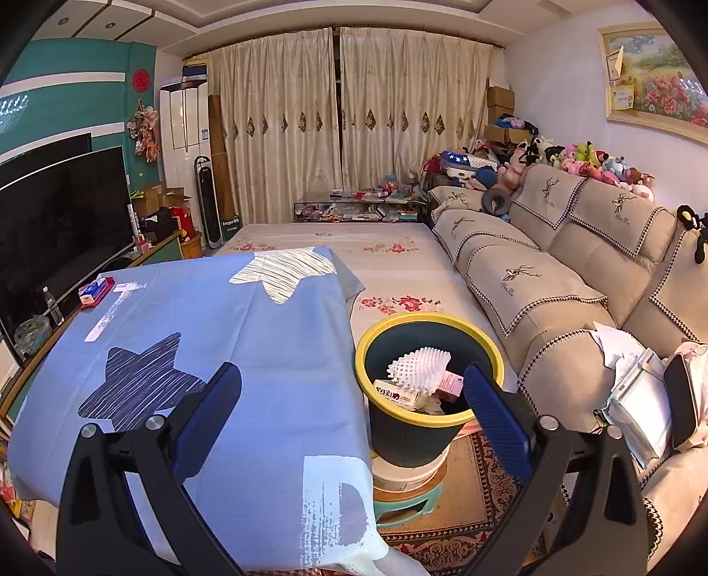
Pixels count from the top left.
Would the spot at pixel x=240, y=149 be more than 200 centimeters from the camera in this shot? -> yes
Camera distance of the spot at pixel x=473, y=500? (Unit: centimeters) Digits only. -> 66.2
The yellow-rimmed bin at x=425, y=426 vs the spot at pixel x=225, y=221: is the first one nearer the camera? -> yes
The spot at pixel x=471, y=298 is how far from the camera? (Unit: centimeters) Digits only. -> 139.1
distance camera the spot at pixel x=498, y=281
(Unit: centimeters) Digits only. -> 109.0
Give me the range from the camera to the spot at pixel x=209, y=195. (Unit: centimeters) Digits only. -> 224.2
